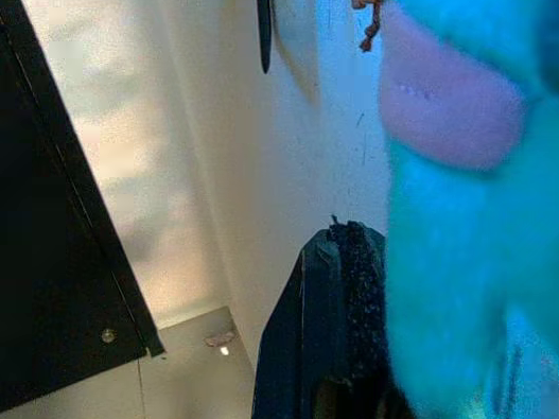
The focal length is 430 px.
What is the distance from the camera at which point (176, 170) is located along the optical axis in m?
0.845

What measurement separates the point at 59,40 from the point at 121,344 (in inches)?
25.76

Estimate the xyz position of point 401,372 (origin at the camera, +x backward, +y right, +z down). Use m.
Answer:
(-0.061, 0.017, 0.023)

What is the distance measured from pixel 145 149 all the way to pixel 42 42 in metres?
0.234

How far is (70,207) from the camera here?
83.3 centimetres

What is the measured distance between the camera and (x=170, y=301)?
0.984 metres

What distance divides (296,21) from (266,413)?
0.163 m

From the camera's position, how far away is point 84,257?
883 millimetres

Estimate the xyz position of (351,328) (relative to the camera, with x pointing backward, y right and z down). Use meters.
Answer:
(-0.070, 0.012, 0.019)

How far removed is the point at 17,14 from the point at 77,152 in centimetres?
23.5

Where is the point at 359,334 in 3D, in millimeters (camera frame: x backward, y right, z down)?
(-69, 13, 20)

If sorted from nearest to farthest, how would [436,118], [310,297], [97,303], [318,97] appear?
1. [436,118]
2. [310,297]
3. [318,97]
4. [97,303]

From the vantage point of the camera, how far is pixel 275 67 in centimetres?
23.1

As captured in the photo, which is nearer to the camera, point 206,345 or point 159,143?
point 159,143

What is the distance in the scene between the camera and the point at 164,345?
1042 mm

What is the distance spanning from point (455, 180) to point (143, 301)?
984 millimetres

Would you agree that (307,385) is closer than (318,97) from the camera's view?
Yes

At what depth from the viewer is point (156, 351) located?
1042 mm

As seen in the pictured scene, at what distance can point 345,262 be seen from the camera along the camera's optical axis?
0.265ft

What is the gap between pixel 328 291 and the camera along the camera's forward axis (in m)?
0.077

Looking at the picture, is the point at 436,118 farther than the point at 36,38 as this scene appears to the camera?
No

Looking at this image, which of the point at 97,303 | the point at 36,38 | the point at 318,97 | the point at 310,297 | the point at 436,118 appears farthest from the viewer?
the point at 97,303
